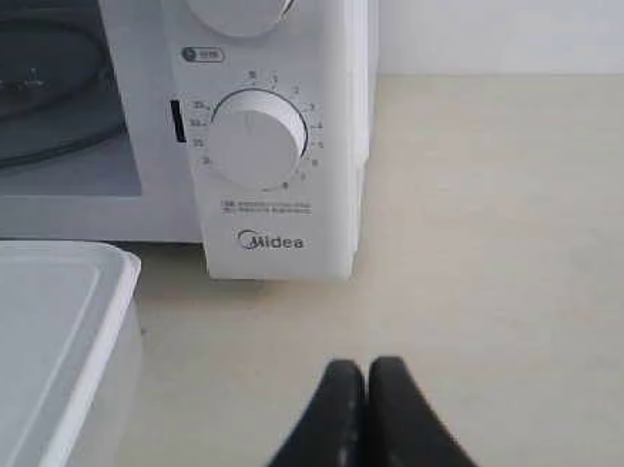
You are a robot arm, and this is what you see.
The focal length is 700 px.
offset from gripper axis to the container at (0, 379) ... 14.4 centimeters left and 8.7 centimeters down.
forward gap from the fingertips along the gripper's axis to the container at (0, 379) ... 14.4 centimeters.
